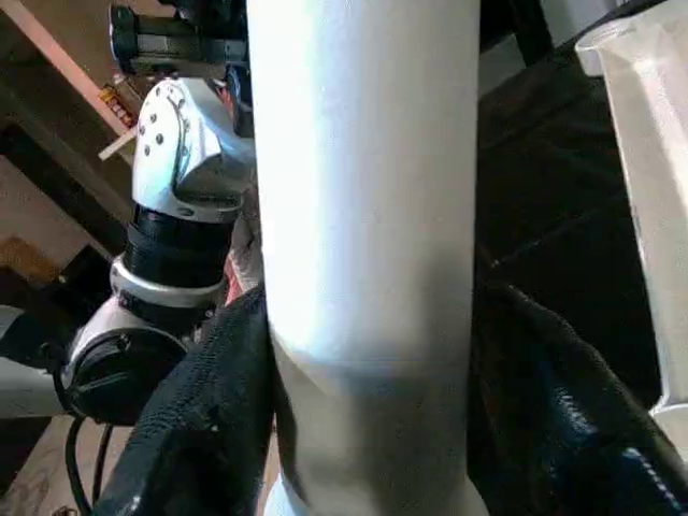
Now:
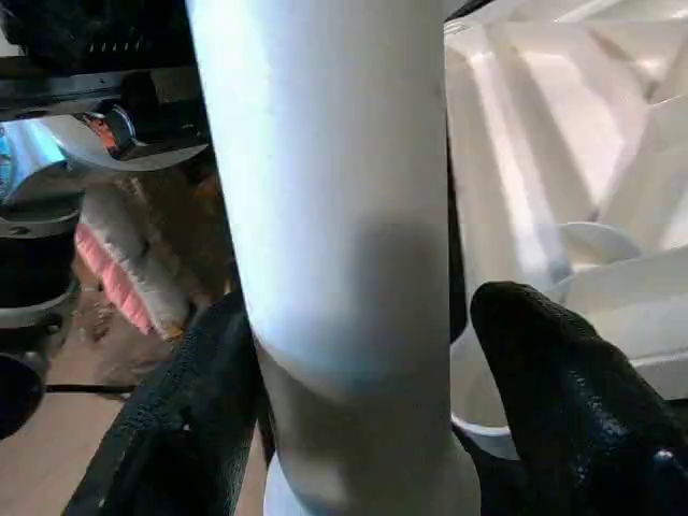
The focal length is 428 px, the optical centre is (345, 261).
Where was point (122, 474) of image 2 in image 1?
on the gripper
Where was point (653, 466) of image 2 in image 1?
on the gripper
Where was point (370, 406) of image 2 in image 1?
moved
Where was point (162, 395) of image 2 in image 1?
on the gripper
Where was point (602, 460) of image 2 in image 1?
on the gripper
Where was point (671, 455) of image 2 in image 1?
on the gripper
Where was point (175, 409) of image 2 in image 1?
on the gripper
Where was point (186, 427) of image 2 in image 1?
on the gripper
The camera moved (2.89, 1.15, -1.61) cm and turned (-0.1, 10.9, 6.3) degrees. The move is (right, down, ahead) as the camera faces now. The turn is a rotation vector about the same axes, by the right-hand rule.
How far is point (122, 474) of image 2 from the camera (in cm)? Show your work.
Same point in image 1: it moves with the camera, so can't triangulate
Depth by eye ≈ 5.5 cm
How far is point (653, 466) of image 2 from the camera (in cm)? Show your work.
Same point in image 1: it moves with the camera, so can't triangulate
Depth by eye ≈ 5.2 cm
